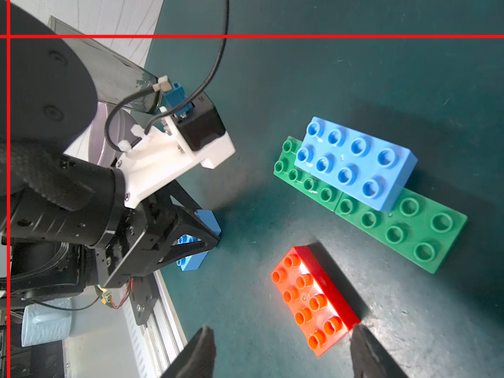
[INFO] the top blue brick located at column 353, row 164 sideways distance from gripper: right 1.6 inches
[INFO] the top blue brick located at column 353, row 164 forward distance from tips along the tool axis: 2.7 inches
